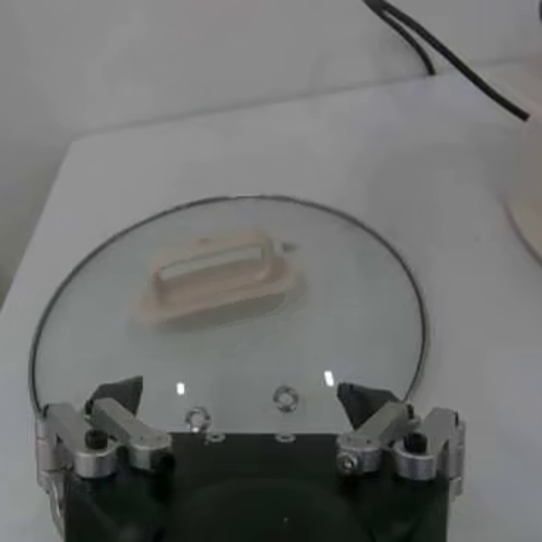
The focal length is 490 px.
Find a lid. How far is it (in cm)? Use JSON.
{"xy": [202, 318], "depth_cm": 34.9}
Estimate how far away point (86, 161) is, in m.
0.565
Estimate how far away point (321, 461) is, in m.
0.152
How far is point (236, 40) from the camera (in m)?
0.552
